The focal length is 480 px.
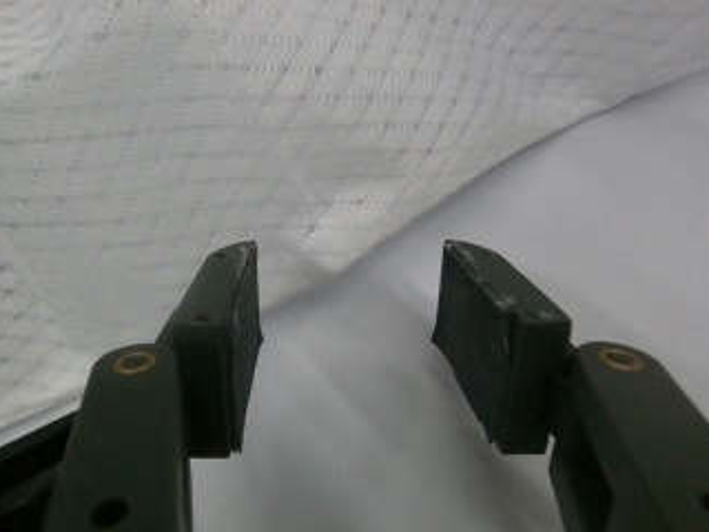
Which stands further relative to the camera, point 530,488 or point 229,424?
point 530,488

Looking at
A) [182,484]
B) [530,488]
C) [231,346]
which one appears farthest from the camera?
[530,488]

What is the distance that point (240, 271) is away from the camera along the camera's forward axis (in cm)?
8.9

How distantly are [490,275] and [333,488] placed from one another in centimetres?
5.7

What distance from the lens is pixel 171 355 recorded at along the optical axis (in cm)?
6.8

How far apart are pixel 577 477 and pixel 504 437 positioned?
0.51 inches

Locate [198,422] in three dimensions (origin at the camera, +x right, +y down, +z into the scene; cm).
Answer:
(-2.4, 2.4, 7.2)

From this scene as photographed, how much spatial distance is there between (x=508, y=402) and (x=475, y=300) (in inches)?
0.70

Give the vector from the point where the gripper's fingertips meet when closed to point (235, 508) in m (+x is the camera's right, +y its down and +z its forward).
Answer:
(-0.028, 0.047, -0.008)

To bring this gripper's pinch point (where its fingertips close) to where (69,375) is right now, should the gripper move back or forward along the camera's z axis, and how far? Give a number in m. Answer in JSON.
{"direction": "forward", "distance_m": 0.024}

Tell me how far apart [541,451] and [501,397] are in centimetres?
1.2

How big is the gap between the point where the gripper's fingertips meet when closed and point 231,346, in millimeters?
45

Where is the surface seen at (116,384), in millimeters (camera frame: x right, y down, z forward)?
(-32, 16, 62)

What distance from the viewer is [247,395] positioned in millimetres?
85

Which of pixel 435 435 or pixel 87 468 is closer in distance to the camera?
pixel 87 468

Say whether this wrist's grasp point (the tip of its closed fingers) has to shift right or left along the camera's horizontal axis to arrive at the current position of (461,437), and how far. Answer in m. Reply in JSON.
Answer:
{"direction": "right", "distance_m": 0.022}

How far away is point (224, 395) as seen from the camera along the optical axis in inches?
2.84

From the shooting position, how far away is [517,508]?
98mm

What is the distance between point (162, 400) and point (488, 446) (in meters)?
0.074

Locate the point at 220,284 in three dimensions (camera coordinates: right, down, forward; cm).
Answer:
(-2.4, 0.3, 8.3)

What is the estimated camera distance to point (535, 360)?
7.4 centimetres

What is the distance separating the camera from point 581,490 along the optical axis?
0.068 metres

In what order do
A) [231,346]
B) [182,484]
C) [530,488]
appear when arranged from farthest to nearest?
[530,488], [231,346], [182,484]

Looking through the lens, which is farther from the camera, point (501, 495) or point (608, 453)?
point (501, 495)

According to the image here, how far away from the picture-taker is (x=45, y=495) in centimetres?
5.5

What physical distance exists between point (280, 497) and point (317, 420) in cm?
1.8

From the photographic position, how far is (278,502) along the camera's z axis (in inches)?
4.11
